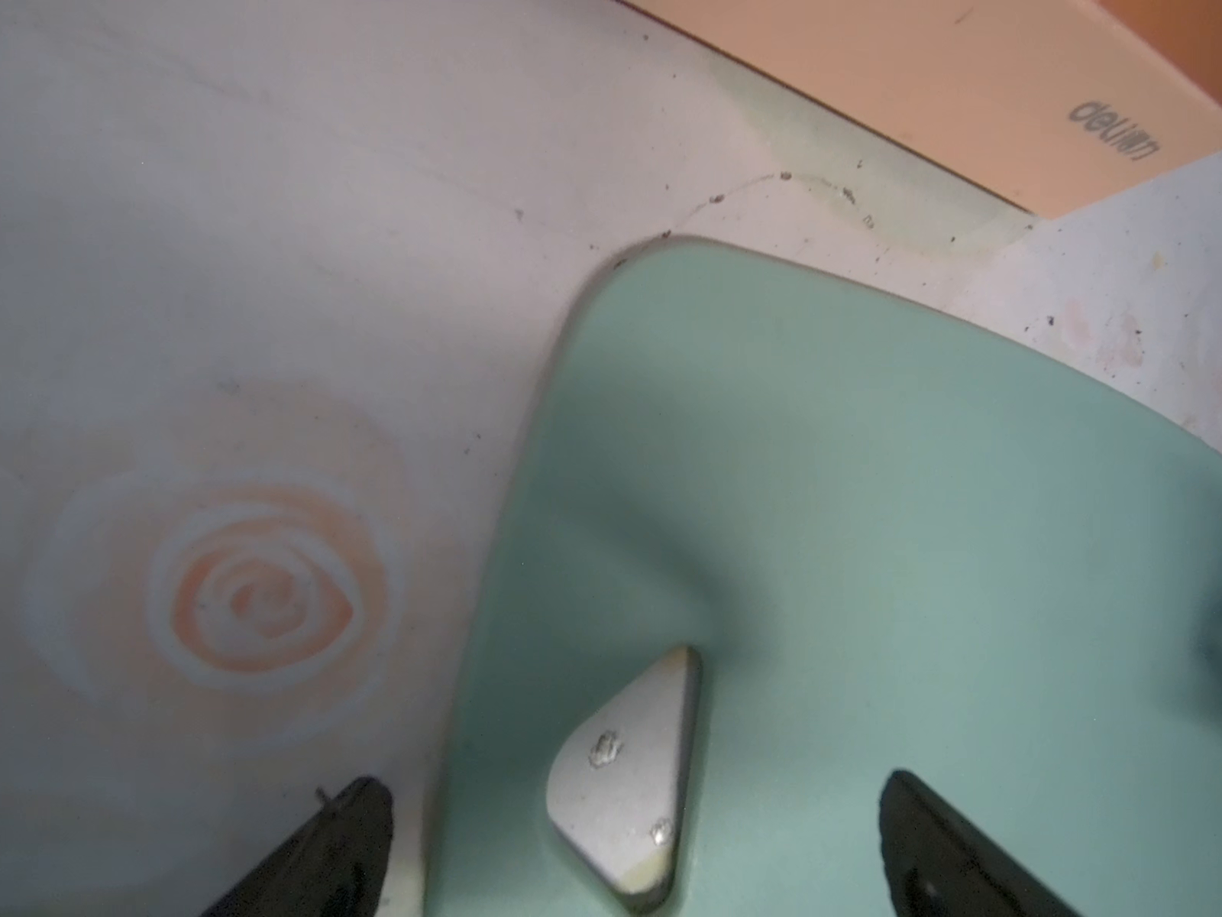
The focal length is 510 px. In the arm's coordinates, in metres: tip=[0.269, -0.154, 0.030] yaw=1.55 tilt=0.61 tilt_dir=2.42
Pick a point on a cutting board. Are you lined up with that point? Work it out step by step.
Cutting board: at (952, 562)
Spot straight below the gripper: (607, 726)
Offset right in the picture ~ 0.105 m
Offset up in the picture ~ 0.026 m
Picture right, in the arm's axes = (cos(yaw), sin(yaw)) = (cos(1.55), sin(1.55)) = (0.021, 1.000)
Picture up, in the arm's axes = (-sin(yaw), cos(yaw)) = (-1.000, 0.021)
Move = offset right * picture right + offset up * picture up = 0.105 * (0.021, 1.000) + 0.026 * (-1.000, 0.021) = (-0.024, 0.106) m
Target = tip + move = (0.269, -0.154) + (-0.024, 0.106) = (0.245, -0.048) m
Length of the move = sqrt((-0.024)**2 + 0.106**2) = 0.109 m
Lined up (within 0.02 m)? 0.109 >= 0.02, so no
